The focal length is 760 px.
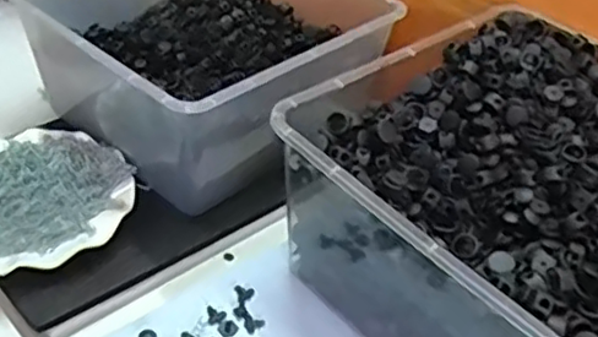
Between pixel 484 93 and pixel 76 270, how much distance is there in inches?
13.98

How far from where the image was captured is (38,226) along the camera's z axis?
65.3 cm

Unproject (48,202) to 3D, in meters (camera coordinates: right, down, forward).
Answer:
(-0.223, 0.031, 0.668)

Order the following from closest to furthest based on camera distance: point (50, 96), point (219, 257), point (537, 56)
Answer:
point (537, 56) → point (219, 257) → point (50, 96)

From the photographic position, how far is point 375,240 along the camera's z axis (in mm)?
590

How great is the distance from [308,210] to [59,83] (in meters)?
0.390

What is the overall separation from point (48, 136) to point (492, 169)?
0.427 m

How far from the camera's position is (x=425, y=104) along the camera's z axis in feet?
1.889

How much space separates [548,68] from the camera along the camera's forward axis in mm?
596

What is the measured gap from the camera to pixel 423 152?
0.547 metres

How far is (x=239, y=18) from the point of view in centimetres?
87.5

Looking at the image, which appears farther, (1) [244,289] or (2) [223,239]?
(2) [223,239]

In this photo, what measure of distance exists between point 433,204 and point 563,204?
85 millimetres

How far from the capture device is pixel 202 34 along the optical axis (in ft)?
2.872

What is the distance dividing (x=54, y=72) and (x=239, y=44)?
211mm

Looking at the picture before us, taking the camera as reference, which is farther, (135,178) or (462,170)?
(135,178)

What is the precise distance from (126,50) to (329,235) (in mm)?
379

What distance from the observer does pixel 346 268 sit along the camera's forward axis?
0.574 m

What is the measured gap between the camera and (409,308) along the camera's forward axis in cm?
46.5

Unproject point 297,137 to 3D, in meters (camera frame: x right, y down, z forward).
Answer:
(-0.001, -0.020, 0.481)

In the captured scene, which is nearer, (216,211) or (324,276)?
(324,276)

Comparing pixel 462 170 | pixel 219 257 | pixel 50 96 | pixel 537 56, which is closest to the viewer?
pixel 462 170

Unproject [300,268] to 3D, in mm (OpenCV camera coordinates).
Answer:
(1, 75, 572)
